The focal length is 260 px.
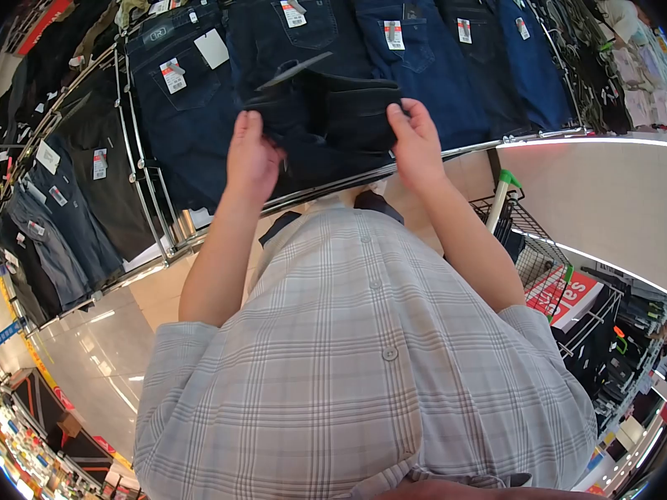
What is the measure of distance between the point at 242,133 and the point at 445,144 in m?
0.52

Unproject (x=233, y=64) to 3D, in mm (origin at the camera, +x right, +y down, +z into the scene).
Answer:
(-242, -450, 469)

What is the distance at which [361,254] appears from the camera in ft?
0.98

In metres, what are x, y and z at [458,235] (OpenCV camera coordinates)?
(0.168, -0.019, 0.318)

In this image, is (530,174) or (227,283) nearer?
(227,283)

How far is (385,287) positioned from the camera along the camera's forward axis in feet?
0.81

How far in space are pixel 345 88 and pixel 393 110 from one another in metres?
0.07

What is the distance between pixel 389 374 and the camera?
168 millimetres

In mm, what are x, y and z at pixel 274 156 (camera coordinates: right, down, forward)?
(-90, -143, 367)

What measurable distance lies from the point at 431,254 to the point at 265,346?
8.70 inches

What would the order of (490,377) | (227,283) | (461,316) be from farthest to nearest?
(227,283)
(461,316)
(490,377)

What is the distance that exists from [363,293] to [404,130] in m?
0.22

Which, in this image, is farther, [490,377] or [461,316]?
[461,316]

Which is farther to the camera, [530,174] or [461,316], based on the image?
[530,174]

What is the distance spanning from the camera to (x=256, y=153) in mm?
309

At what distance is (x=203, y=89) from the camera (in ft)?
1.61

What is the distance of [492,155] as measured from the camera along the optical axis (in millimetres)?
1297

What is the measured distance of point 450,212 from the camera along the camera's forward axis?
31.3 cm

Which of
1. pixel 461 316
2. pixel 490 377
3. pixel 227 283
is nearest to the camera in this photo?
pixel 490 377

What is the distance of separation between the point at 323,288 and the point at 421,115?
0.27 meters

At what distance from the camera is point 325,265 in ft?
0.97

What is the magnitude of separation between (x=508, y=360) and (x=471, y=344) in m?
0.04

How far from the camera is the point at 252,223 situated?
13.67 inches
